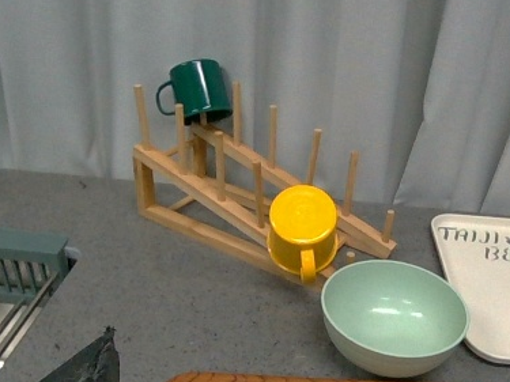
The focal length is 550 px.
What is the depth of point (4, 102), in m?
0.764
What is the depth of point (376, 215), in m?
0.753
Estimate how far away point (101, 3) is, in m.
0.675
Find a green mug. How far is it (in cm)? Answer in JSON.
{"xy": [196, 79], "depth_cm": 67.5}
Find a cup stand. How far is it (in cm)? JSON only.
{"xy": [187, 174], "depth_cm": 65.5}
